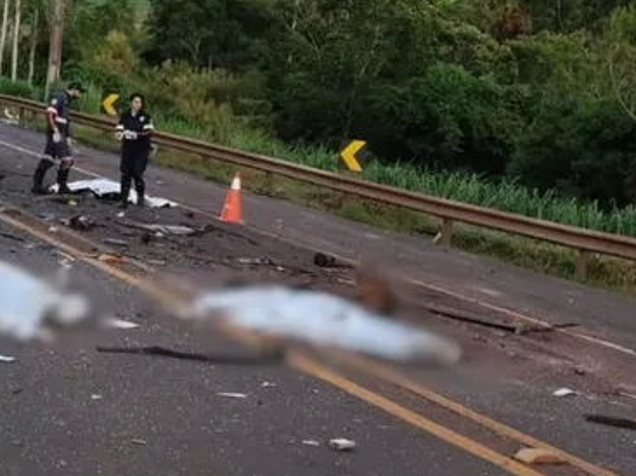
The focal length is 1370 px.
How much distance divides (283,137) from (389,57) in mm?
5589

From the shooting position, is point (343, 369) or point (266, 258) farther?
point (266, 258)

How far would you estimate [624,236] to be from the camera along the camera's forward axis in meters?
17.8

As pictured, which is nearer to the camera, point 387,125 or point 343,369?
point 343,369

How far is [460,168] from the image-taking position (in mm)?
49351

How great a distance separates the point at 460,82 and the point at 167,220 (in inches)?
1285

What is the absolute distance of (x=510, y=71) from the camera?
54.5m

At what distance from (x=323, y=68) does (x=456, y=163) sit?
6.93 meters

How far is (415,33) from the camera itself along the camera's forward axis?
52165 mm

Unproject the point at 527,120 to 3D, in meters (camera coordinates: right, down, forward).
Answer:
(7.53, -4.27, 49.08)

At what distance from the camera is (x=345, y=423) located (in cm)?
756

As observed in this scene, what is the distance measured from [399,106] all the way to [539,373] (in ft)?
129

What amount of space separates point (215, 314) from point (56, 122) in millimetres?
9059

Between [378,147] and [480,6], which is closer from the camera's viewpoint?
[378,147]

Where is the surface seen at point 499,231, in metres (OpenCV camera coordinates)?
(2.60, -0.10, 19.60)

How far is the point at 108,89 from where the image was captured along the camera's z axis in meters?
58.2

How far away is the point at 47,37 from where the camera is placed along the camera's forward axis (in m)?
80.0

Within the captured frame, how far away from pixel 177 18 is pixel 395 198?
47.3 m

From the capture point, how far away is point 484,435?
7.45 metres

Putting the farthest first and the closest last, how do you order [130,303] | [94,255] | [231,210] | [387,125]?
[387,125], [231,210], [94,255], [130,303]

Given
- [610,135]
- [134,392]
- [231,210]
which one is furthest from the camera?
[610,135]

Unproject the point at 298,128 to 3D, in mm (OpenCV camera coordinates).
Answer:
(-632, -4172, 53606)

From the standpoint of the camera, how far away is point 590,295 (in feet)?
52.7
